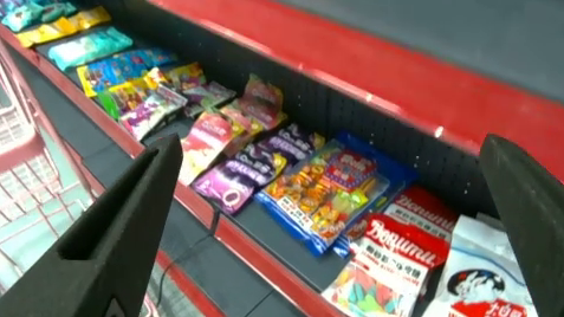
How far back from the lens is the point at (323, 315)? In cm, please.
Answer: 55.8 centimeters
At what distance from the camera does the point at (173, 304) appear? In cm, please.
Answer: 110.6 centimeters
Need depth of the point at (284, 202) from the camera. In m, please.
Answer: 0.648 meters
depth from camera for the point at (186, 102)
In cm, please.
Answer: 89.8 centimeters
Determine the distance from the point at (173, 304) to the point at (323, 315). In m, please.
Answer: 0.683 meters
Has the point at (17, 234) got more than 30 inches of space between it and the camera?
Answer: Yep
